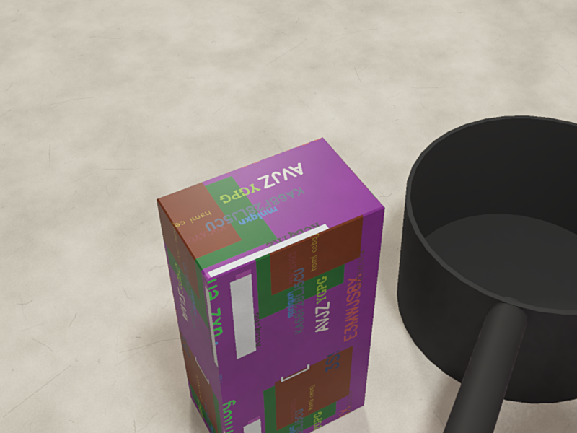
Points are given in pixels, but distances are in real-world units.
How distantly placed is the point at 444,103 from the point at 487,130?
0.163 m

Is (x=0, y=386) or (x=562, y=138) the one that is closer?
(x=0, y=386)

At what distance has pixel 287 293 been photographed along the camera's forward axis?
0.404 metres

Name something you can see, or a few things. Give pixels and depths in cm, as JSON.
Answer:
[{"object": "box", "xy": [275, 290], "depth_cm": 39.8}]

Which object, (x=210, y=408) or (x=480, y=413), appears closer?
(x=480, y=413)

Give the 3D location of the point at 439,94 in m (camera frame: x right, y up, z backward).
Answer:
(0.134, 0.108, -0.743)

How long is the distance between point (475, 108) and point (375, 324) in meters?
0.253

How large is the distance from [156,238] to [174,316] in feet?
0.247

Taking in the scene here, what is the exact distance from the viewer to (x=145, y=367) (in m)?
0.548

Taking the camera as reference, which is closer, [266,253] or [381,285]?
[266,253]

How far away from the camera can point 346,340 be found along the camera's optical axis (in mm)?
462

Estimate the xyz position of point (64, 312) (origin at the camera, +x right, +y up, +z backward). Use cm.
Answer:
(-15.5, -6.6, -58.0)

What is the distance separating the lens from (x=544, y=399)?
52.3 centimetres

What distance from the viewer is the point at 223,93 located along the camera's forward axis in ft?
2.450

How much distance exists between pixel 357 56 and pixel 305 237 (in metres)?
0.433

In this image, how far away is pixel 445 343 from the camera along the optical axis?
523 mm

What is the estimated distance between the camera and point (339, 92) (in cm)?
74.6

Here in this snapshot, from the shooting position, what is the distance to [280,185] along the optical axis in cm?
40.8
